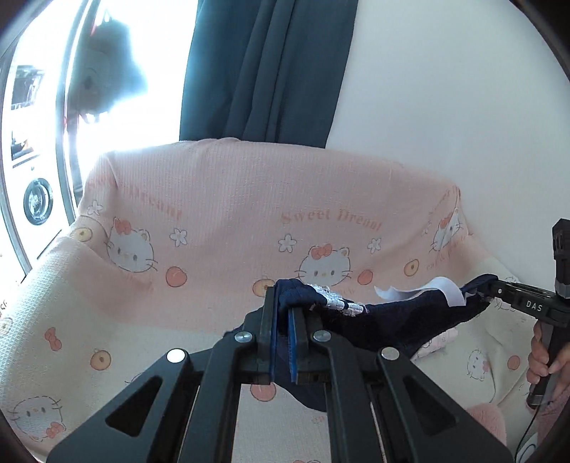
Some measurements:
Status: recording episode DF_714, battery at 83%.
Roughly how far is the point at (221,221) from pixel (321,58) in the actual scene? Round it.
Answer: Roughly 57 centimeters.
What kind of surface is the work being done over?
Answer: It is being done over what looks like a bed covered with pale, cartoon-printed bedding.
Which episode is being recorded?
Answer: Episode DF_714
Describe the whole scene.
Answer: A black gripper in the foreground is at a dark navy piece of fabric with white parts, while a second, hand-held black gripper holds its other end at the right. Below and behind the fabric is pale pink and cream bedding printed with cartoon cats. A dark curtain hangs in the background beside a bright window or glass door.
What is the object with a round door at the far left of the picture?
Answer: It is a white front-loading washing machine.
